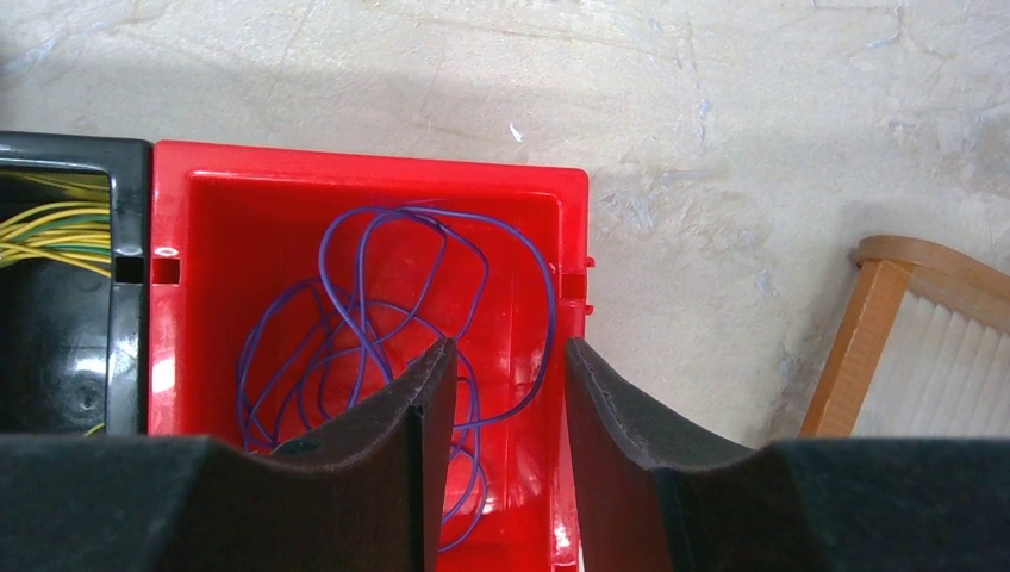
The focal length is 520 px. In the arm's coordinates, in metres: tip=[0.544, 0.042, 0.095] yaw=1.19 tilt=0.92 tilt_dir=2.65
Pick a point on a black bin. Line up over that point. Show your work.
Black bin: pixel (72, 312)
Going straight down, the gripper lands at: (486, 332)
Error right in the image ≈ -0.164 m
Error up in the image ≈ 0.010 m
Image right, in the arm's axes = (cos(yaw), sin(yaw)) = (cos(1.19), sin(1.19)) = (0.372, 0.928)
Image up, in the arm's axes = (-sin(yaw), cos(yaw)) = (-0.928, 0.372)
Move = error right × image right + error up × image up = -0.164 × (0.372, 0.928) + 0.010 × (-0.928, 0.372) = (-0.070, -0.148) m
Target = tip + move = (0.544, 0.042) + (-0.070, -0.148) = (0.474, -0.106) m
Distance to move = √((-0.070)² + (-0.148)²) = 0.164 m
Already lined up (within 0.02 m)? 0.164 ≥ 0.02, so no
